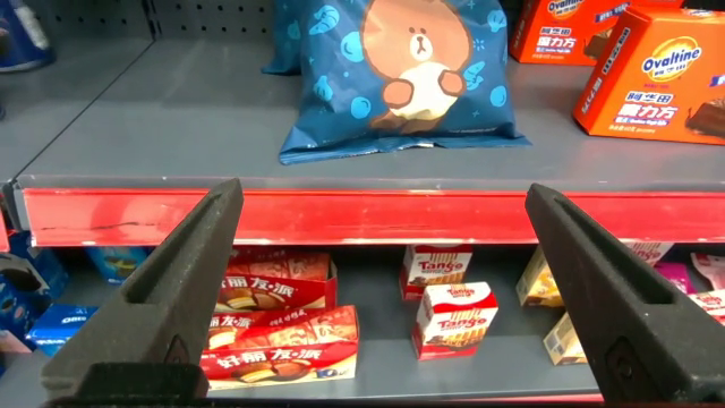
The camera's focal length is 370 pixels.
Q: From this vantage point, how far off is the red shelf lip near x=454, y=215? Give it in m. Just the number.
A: 0.280
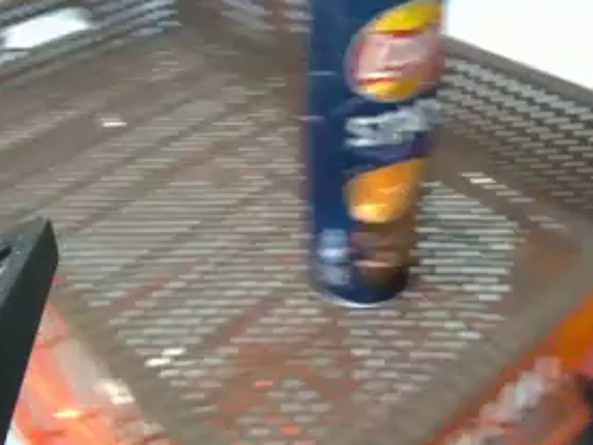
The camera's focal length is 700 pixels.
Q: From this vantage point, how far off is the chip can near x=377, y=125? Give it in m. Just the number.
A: 0.339
